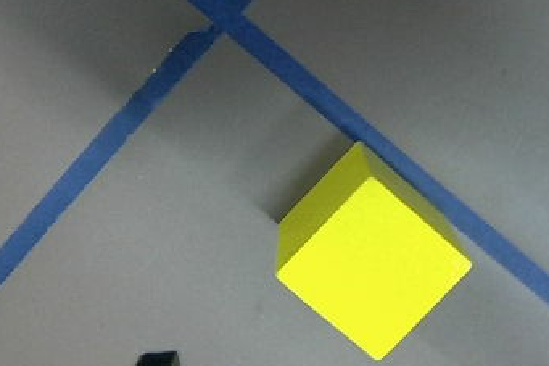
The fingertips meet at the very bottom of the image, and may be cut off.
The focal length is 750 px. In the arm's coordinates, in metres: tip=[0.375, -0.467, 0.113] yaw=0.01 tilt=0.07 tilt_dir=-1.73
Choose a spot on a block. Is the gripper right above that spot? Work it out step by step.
Block: pixel (374, 252)
Going straight down, the gripper lands at: (387, 219)
Error right in the picture ≈ -0.005 m
Error up in the picture ≈ -0.012 m
Picture right, in the arm's axes = (cos(yaw), sin(yaw)) = (cos(0.01), sin(0.01)) = (1.000, 0.010)
Picture up, in the arm's axes = (-sin(yaw), cos(yaw)) = (-0.010, 1.000)
Move = error right * picture right + error up * picture up = -0.005 * (1.000, 0.010) + (-0.012) * (-0.010, 1.000) = (-0.005, -0.012) m
Target = tip + move = (0.375, -0.467) + (-0.005, -0.012) = (0.370, -0.479) m
Distance to move = sqrt((-0.005)^2 + (-0.012)^2) = 0.013 m
Lined up (within 0.02 m)? 0.013 < 0.02, so yes
